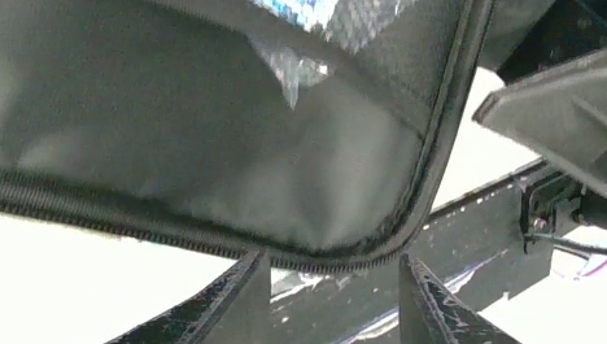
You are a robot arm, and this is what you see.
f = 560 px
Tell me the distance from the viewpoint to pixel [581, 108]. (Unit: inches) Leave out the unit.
7.9
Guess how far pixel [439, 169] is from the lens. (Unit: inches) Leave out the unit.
8.6
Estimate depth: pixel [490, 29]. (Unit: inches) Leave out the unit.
9.8
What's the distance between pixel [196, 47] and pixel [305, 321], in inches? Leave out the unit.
10.1
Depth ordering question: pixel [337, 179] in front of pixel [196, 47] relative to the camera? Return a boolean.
false
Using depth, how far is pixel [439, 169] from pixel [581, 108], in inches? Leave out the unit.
2.3
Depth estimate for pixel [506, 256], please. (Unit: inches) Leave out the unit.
19.4
